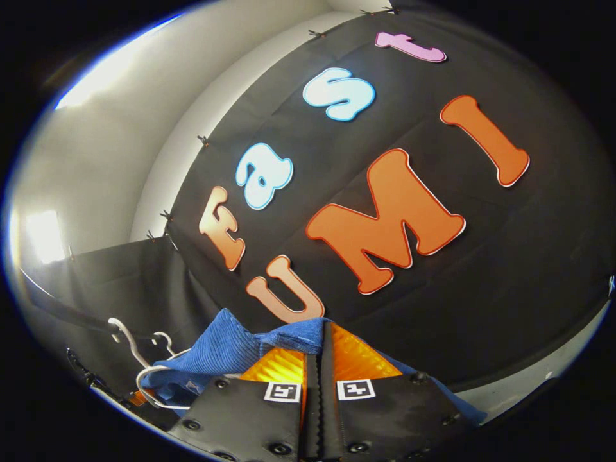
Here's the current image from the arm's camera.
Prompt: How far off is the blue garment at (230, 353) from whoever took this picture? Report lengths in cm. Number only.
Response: 10.9

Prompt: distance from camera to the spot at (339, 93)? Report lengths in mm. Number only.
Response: 522

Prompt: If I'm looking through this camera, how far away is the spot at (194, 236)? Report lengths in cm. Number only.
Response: 95.8

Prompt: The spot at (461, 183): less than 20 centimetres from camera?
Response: No.

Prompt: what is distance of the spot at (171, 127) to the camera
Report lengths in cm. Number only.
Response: 184.4

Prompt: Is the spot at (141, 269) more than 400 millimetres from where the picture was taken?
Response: Yes.

